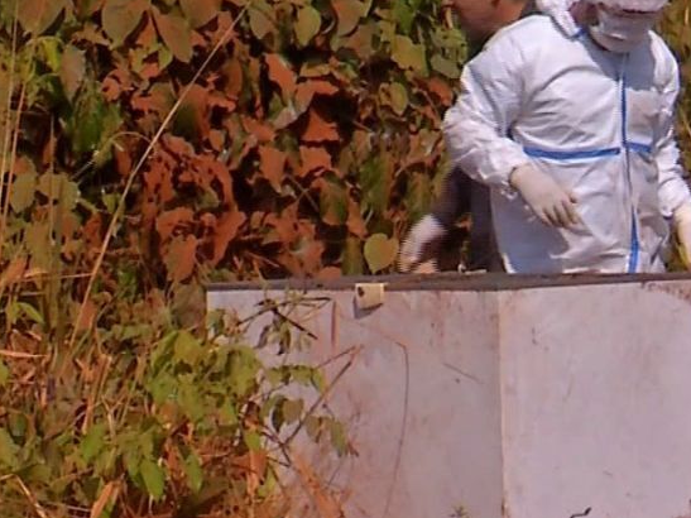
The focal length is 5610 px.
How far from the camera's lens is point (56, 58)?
57.1ft

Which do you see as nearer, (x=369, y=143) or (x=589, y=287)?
(x=589, y=287)

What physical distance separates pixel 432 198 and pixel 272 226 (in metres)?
0.73

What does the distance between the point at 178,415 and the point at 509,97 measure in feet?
6.98

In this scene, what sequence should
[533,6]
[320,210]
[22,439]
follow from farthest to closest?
[320,210]
[533,6]
[22,439]

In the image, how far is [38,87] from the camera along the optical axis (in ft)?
57.0

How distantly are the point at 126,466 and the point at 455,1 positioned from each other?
351 centimetres

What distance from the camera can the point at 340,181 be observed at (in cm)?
1863

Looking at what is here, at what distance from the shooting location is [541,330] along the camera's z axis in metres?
12.6

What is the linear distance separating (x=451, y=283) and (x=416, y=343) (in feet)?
0.72

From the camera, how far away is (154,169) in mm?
17823

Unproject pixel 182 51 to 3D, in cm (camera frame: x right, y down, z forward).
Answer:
(-52, -66, 1781)

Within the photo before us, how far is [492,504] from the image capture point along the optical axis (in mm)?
12466

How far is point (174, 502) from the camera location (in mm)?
12414

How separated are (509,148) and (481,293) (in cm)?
156

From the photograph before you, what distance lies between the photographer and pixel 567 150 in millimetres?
14282

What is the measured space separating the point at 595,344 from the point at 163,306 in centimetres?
305

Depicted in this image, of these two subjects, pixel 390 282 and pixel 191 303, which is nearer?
pixel 390 282

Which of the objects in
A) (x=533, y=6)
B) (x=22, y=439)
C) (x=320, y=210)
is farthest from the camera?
(x=320, y=210)

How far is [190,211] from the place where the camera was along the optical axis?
58.6 ft

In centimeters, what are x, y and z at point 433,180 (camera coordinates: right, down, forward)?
(30, -27, 1900)

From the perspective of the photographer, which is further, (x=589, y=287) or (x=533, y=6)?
(x=533, y=6)

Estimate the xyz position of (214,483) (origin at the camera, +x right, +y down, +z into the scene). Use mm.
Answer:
(-292, 499, 12491)
